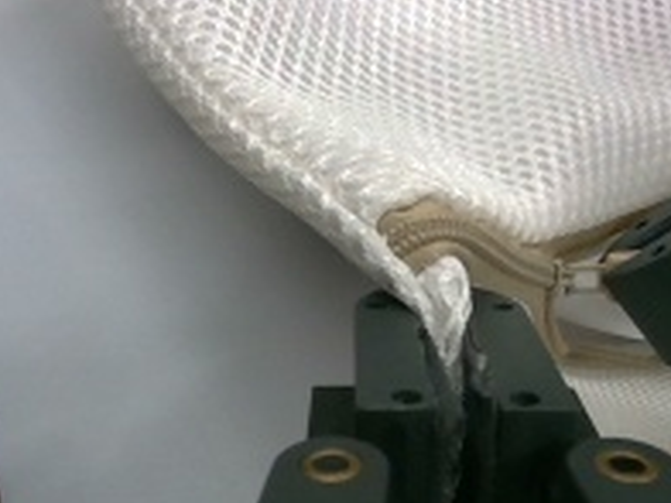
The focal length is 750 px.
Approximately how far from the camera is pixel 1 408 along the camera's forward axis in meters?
0.146

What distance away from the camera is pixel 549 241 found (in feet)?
0.571

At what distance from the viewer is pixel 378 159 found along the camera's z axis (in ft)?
0.474

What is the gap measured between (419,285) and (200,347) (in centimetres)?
7.8

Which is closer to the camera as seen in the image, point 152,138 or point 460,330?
point 460,330

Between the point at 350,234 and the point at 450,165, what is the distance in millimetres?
52

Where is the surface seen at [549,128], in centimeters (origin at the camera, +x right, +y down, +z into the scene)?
(5.2, -3.0, 18.0)

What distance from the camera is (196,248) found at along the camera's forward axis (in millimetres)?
197

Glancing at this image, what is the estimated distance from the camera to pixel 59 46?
23.7 cm

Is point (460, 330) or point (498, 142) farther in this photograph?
point (498, 142)

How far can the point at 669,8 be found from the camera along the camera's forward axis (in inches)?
7.86

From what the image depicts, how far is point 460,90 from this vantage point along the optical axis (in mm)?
182

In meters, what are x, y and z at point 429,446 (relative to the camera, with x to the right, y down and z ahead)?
(0.010, 0.021, 0.079)

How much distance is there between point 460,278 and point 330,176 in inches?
1.25

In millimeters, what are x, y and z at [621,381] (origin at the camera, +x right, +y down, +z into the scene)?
(79, 36, 200)

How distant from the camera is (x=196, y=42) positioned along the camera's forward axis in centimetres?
15.3

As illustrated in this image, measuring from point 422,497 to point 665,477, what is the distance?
2.5 centimetres

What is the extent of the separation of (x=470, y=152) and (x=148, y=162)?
0.306 ft

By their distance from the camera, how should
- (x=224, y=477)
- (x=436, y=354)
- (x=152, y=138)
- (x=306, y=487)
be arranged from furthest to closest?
(x=152, y=138)
(x=224, y=477)
(x=436, y=354)
(x=306, y=487)

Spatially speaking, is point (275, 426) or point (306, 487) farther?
point (275, 426)

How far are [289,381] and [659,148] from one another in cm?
10.8

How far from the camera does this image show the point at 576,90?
0.617 feet

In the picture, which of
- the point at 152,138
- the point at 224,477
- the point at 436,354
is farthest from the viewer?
the point at 152,138
